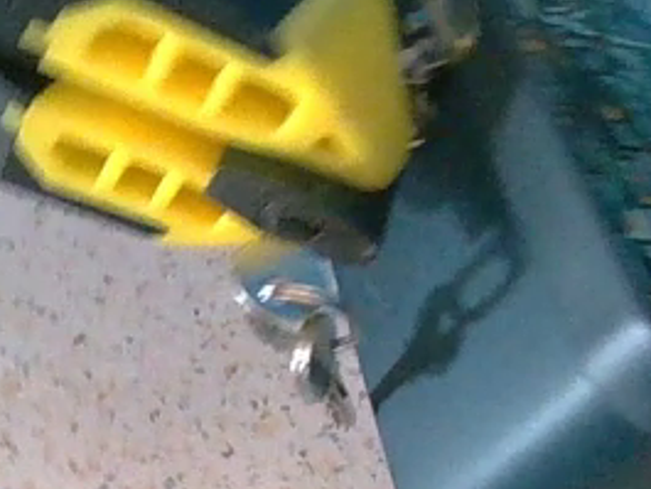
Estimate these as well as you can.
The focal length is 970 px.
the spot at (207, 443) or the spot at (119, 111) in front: The spot at (119, 111)
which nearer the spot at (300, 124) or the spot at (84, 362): The spot at (300, 124)
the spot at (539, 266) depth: 16.1 centimeters
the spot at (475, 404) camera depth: 16.9 centimeters
